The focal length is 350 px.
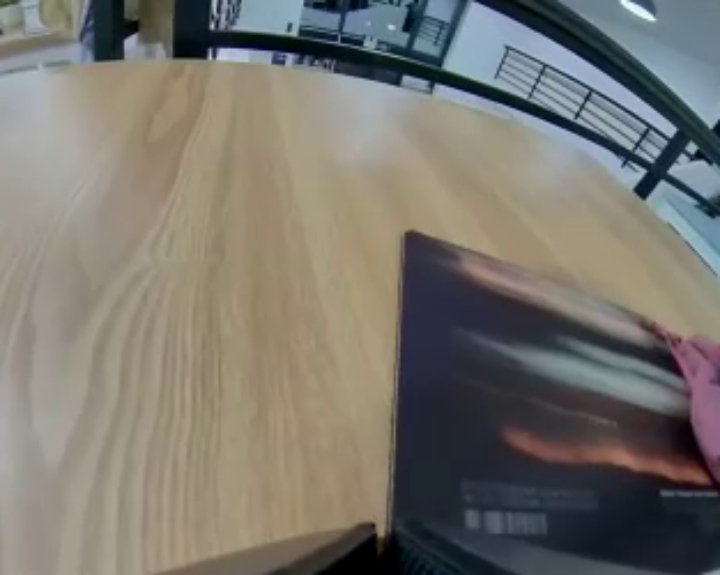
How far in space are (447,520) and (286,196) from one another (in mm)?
197

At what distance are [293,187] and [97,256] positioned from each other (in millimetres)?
124

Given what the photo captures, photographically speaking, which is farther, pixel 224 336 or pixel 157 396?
pixel 224 336

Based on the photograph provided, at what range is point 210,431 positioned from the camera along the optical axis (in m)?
0.103

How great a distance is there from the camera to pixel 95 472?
0.082 meters

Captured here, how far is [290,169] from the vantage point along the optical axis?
0.247 meters

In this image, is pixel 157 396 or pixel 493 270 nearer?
pixel 157 396

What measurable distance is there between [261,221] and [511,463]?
17.3cm

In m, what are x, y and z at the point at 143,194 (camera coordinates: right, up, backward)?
(-0.126, 0.058, -0.188)

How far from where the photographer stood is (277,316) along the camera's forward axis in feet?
0.477

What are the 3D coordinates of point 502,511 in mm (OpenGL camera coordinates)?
(52, -80, -102)

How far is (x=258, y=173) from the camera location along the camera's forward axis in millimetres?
231

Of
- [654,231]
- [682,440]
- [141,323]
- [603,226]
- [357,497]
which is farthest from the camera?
[654,231]

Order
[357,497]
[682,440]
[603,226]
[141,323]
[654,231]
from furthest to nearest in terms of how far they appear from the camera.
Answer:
1. [654,231]
2. [603,226]
3. [682,440]
4. [141,323]
5. [357,497]

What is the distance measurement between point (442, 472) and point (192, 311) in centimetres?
11.8

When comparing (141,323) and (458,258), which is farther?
(458,258)

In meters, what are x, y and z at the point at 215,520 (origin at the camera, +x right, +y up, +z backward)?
(-0.044, -0.066, -0.083)

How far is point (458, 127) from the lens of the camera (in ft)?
1.531

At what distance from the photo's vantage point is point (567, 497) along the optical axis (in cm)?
11.0

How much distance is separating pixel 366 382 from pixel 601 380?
0.466 feet

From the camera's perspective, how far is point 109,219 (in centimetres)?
16.6

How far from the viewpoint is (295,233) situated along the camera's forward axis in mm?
192

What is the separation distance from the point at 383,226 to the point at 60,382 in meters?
0.184
